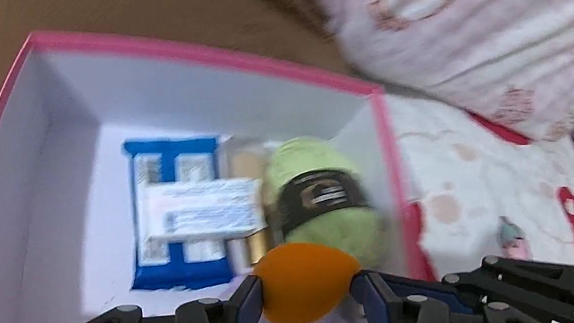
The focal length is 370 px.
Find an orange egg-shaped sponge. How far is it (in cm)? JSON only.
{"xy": [304, 284], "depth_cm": 14.8}
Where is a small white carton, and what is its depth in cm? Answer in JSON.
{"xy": [207, 209], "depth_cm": 25.9}
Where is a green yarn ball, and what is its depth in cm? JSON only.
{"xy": [322, 199], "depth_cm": 26.1}
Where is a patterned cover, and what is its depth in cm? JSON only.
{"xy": [467, 179], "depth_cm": 45.0}
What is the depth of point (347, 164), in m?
0.29
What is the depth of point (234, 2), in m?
0.27
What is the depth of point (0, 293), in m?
0.17
